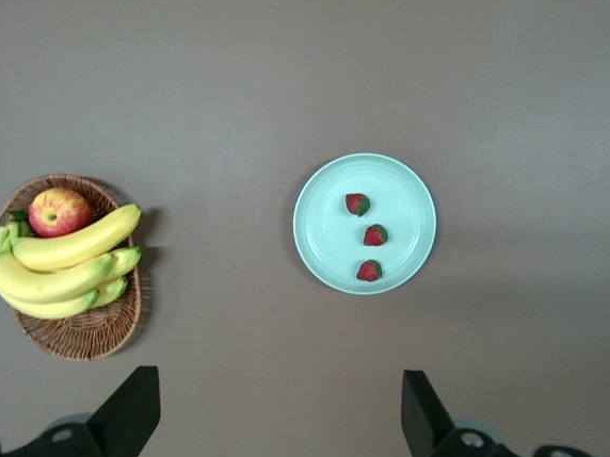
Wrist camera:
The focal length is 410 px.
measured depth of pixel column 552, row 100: 22.6 in
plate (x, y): column 326, row 234
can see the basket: 1
